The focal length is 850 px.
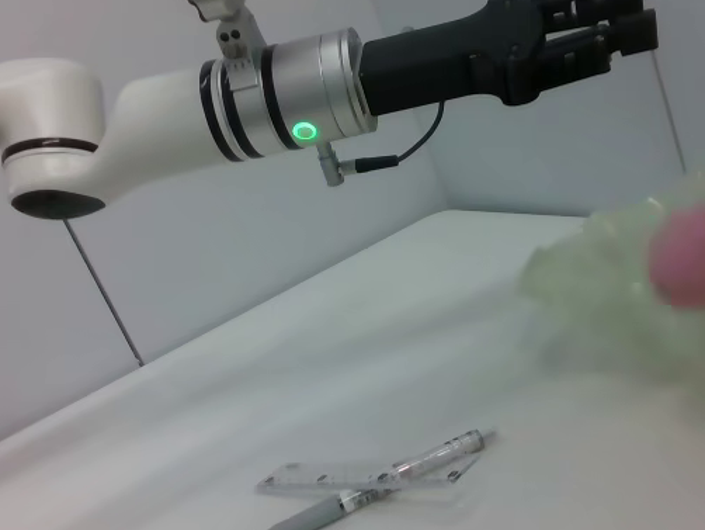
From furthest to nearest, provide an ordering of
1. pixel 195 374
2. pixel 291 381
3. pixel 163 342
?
pixel 163 342
pixel 195 374
pixel 291 381

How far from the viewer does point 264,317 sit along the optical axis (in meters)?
0.858

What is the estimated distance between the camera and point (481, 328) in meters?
0.624

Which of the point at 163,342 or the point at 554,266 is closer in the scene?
the point at 554,266

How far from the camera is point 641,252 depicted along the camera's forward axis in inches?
22.37

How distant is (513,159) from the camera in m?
0.837

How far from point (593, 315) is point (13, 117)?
1.181ft

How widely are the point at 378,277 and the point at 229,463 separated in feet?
1.018

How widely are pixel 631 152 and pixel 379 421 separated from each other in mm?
314

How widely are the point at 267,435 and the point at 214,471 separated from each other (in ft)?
0.143

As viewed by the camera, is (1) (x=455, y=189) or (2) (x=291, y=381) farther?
(1) (x=455, y=189)

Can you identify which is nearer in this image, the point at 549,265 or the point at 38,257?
the point at 549,265

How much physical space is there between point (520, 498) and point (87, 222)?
55.8cm

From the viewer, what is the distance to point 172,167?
51.1 cm

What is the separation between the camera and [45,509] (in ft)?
2.032

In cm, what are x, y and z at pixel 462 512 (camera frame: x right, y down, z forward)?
(5.4, 12.2, 41.9)

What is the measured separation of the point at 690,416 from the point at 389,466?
0.167 metres

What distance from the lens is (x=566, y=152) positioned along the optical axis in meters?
0.757

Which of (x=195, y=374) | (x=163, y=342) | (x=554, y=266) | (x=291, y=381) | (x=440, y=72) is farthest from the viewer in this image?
(x=163, y=342)

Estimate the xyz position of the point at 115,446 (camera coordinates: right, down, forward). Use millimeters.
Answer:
(-185, 142, 680)

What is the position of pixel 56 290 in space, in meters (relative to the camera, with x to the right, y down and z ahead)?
(-0.278, 0.024, 0.818)

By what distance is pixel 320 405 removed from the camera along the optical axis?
603mm

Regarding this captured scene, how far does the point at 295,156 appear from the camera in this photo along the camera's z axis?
916mm
